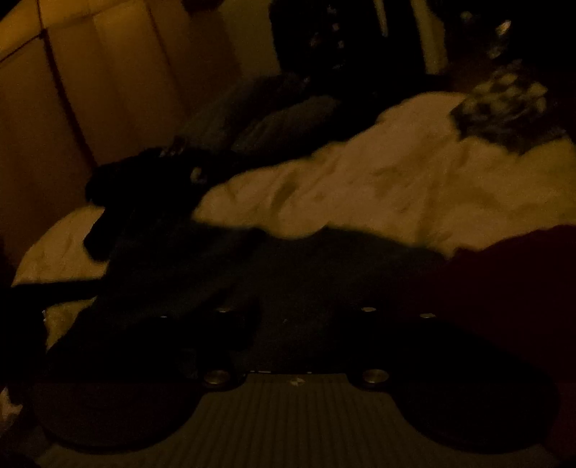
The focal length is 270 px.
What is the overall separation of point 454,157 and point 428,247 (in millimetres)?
245

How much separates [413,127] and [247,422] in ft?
1.835

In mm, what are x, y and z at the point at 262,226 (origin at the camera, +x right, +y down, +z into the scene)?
(-44, -20, 374)

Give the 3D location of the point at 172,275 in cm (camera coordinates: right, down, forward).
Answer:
(-15.7, 4.4, 32.3)

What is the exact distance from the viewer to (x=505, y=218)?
257 millimetres

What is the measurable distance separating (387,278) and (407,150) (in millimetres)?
291

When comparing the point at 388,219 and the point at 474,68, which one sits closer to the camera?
the point at 388,219

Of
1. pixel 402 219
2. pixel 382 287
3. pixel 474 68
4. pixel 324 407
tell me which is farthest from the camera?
pixel 474 68

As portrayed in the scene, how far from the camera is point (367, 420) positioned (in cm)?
4.8

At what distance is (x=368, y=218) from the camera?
0.343 metres

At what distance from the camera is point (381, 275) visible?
0.824ft

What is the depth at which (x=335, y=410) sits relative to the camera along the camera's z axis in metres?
0.052

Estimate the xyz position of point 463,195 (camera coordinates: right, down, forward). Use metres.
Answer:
(0.240, -0.065, 0.327)

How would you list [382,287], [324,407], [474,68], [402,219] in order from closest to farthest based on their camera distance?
1. [324,407]
2. [382,287]
3. [402,219]
4. [474,68]

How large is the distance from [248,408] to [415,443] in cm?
3.8

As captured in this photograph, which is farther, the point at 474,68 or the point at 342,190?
the point at 474,68

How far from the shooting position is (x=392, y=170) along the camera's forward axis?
404 mm

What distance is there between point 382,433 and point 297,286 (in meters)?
0.232

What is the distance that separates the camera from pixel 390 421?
0.153 ft

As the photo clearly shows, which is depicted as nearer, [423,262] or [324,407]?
[324,407]

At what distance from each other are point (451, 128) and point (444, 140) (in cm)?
6.2

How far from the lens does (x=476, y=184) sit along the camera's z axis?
33.3 cm

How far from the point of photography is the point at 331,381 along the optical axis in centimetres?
6.3
